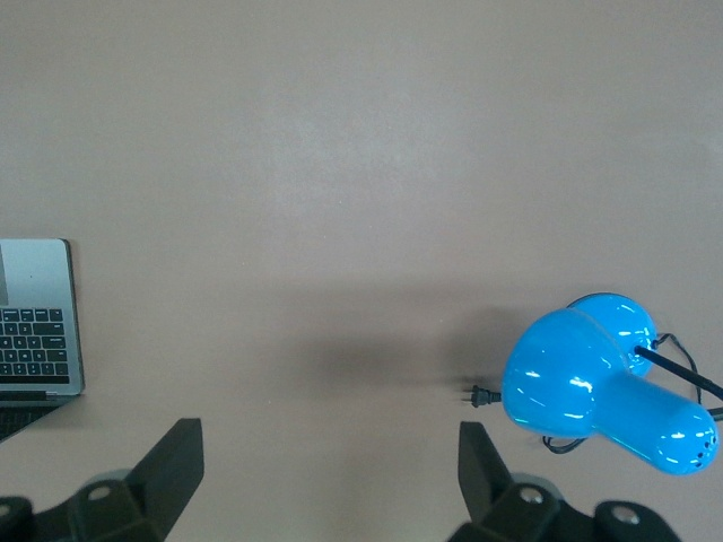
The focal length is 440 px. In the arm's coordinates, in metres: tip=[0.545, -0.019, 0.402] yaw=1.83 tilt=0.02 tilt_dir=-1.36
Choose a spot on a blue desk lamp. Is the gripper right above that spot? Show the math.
Blue desk lamp: pixel (609, 395)
Spot straight below the gripper: (360, 282)
Offset right in the picture: about 0.194 m
Offset up in the picture: about -0.056 m
Picture right, in the arm's axes = (cos(yaw), sin(yaw)) = (cos(1.83), sin(1.83)) = (-0.256, 0.967)
Picture up, in the arm's axes = (-sin(yaw), cos(yaw)) = (-0.967, -0.256)
Move = offset right * picture right + offset up * picture up = 0.194 * (-0.256, 0.967) + (-0.056) * (-0.967, -0.256) = (0.004, 0.202) m
Target = tip + move = (0.545, -0.019) + (0.004, 0.202) = (0.549, 0.183) m
Length of the move = sqrt(0.004^2 + 0.202^2) = 0.202 m
Lined up (within 0.02 m)? 0.202 >= 0.02, so no
